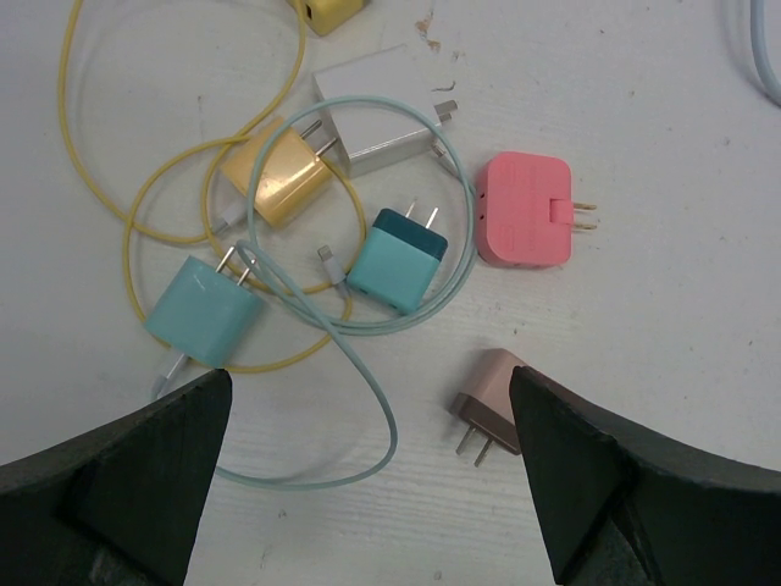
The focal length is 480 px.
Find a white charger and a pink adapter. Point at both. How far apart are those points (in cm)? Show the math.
White charger: pixel (378, 137), depth: about 25.0 cm
Pink adapter: pixel (527, 222), depth: about 27.0 cm
Offset across the image: about 9.4 cm
Depth offset = 27.0 - 25.0 = 2.0 cm
Total distance = sqrt(offset across the image^2 + depth offset^2) = sqrt(9.4^2 + 2.0^2) = 9.6 cm
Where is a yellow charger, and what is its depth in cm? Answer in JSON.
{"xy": [294, 177], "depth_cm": 23.9}
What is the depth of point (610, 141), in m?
0.30
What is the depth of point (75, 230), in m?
0.25
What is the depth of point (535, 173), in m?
0.27
